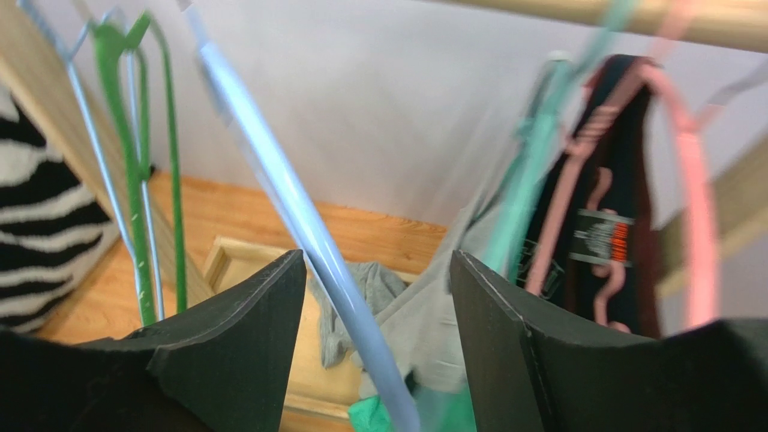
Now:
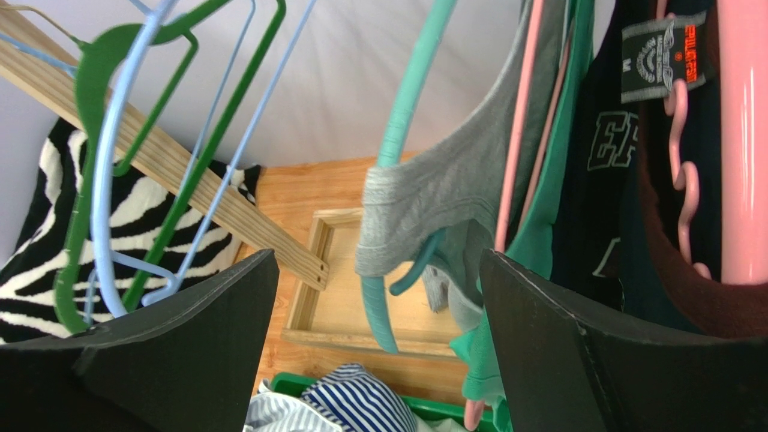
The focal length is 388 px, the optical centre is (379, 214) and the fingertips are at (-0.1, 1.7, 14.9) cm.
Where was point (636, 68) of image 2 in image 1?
[585, 238]
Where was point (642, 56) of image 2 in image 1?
[590, 231]
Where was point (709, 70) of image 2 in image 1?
[634, 258]
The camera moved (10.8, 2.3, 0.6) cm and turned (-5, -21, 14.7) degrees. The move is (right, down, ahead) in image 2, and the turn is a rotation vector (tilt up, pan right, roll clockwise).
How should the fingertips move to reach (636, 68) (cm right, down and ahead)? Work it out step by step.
Match in image 1: (585, 238)
Lens distortion: small
Corrected for the turn = (585, 238) rotated by (5, 21, -14.7) degrees = (819, 112)
Shift in x = 819 − 636 = 183 px
Pixels from centre = 819 − 379 = 440 px
Depth = (focal length × move right − pixels from centre × move ahead) / shift = (388 × 10.8 − 440 × 0.6) / 183 = (4190.4 − 264) / 183 = 3926.4 / 183 = 21.5 cm
Right of the camera ≈ 14.4 cm
Down from the camera ≈ -8.2 cm
From the fingertips = (right, down, depth) − fingertips = (14.4, -8.2, 21.5) − (-0.1, 1.7, 14.9) = (14.5, -9.9, 6.6) cm
Would the fingertips close on that exact spot? no
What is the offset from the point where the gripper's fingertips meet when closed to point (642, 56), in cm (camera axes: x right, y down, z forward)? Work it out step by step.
Match in image 1: (590, 231)
Lens distortion: small
Corrected for the turn = (590, 231) rotated by (5, 21, -14.7) degrees = (826, 101)
Shift in x = 826 − 642 = 184 px
Pixels from centre = 826 − 379 = 447 px
Depth = (focal length × move right − pixels from centre × move ahead) / shift = (388 × 10.8 − 447 × 0.6) / 184 = (4190.4 − 268.2) / 184 = 3922.2 / 184 = 21.3 cm
Right of the camera ≈ 14.7 cm
Down from the camera ≈ -8.8 cm
From the fingertips = (right, down, depth) − fingertips = (14.7, -8.8, 21.3) − (-0.1, 1.7, 14.9) = (14.8, -10.5, 6.4) cm
Would the fingertips close on that exact spot? no
